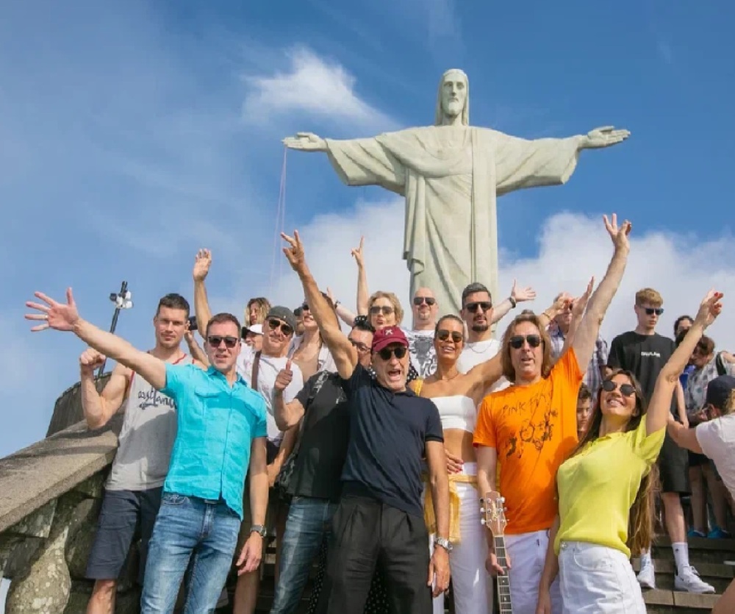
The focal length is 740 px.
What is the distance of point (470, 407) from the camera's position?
13.1ft

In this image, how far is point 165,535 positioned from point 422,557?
125 cm

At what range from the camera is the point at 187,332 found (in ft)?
16.8

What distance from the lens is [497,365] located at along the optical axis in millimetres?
4152

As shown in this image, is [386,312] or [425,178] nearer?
[386,312]

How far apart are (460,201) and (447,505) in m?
6.88

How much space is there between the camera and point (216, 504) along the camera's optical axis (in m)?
3.71

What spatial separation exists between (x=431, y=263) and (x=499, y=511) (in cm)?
655

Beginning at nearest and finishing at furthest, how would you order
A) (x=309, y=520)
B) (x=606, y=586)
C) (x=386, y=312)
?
(x=606, y=586) → (x=309, y=520) → (x=386, y=312)

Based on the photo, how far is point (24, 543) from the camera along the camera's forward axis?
12.3ft

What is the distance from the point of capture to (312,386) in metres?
4.18

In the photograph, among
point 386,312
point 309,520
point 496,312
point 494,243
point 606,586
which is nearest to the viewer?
point 606,586

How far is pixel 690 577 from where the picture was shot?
4676mm

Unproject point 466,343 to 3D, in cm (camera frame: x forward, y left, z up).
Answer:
(498, -67, -25)

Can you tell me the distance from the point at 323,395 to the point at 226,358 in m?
0.56

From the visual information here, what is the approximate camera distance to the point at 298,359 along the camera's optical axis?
5.43 metres

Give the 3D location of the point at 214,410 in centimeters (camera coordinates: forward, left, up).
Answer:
(386, 80, -54)

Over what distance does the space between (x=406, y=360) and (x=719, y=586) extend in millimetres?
3003

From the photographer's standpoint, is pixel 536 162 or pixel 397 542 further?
pixel 536 162

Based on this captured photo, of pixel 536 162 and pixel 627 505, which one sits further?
pixel 536 162

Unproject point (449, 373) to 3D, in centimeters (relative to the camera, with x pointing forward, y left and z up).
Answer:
(422, -47, -38)

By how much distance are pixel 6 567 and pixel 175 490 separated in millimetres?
906

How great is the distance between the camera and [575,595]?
314cm
